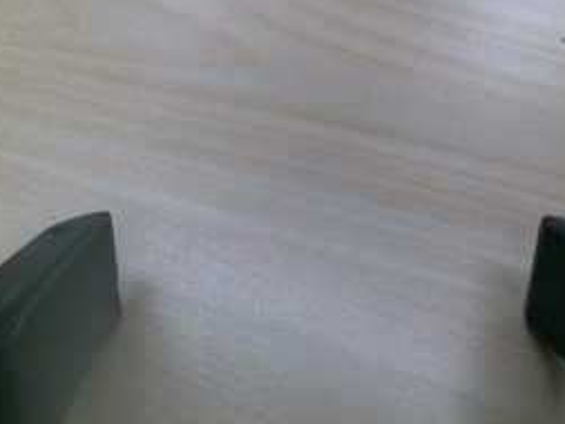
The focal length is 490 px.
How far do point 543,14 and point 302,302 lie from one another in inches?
4.52

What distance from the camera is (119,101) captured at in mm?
128

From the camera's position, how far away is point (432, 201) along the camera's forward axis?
0.114 metres

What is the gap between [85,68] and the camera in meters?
0.133

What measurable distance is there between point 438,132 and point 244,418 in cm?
8.2

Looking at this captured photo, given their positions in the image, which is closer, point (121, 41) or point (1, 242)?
point (1, 242)

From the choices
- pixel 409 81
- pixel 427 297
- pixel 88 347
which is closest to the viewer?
pixel 88 347

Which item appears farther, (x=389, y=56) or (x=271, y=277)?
(x=389, y=56)

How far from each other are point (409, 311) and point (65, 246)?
0.068 m

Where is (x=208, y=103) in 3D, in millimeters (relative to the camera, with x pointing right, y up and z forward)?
(-19, 29, 128)

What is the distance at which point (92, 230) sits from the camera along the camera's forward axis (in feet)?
0.256

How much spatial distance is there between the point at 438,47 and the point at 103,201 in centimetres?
10.0

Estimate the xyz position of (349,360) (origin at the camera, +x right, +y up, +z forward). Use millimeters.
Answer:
(13, -30, 97)

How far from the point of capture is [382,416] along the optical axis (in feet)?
0.303

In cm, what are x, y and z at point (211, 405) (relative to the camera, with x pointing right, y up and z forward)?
(-1.4, -3.7, 9.3)

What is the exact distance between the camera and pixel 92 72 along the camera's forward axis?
0.132m

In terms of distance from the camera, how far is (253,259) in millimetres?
107

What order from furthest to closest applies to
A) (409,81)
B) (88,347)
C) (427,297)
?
1. (409,81)
2. (427,297)
3. (88,347)

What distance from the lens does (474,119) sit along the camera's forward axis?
126 millimetres

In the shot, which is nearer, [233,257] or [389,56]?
[233,257]

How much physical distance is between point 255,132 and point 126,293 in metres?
0.050

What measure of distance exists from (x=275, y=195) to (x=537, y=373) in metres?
0.066

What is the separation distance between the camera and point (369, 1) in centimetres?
14.6
